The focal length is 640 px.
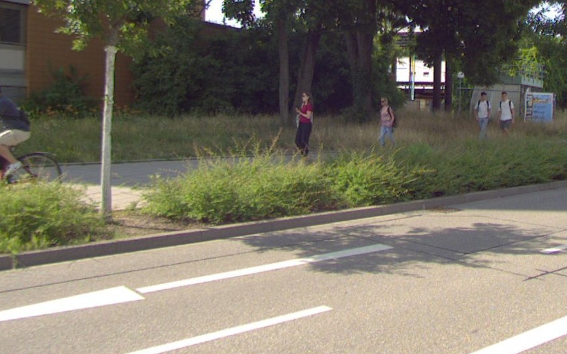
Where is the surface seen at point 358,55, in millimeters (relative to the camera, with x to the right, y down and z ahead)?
(3181, -4940, 26642)

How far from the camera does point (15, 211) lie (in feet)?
23.7

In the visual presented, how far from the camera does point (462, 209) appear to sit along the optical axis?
9988 millimetres

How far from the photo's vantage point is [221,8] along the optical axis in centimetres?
1845

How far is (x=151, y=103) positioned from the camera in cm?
2753

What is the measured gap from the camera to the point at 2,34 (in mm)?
23674

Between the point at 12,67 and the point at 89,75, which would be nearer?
the point at 12,67

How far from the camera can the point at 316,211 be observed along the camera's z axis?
30.3 feet

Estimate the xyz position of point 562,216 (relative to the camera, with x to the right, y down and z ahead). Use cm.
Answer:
(408, 58, 900)

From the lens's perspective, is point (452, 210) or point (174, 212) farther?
point (452, 210)

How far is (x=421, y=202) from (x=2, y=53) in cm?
1875

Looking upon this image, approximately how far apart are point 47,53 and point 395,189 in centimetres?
1873

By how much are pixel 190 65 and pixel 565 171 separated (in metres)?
17.5

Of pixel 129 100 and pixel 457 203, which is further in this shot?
pixel 129 100

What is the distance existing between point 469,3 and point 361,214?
40.4 ft

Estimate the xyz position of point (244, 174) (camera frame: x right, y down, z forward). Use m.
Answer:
(-0.55, -0.05, 9.64)

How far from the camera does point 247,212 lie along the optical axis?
854cm

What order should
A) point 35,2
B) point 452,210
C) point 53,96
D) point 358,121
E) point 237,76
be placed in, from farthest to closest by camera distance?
point 237,76 → point 358,121 → point 53,96 → point 452,210 → point 35,2

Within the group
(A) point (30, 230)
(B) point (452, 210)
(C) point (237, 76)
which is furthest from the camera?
(C) point (237, 76)

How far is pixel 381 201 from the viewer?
9832mm

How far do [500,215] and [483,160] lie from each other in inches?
104

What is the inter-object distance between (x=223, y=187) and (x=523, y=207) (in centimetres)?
480

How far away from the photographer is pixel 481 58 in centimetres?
2278
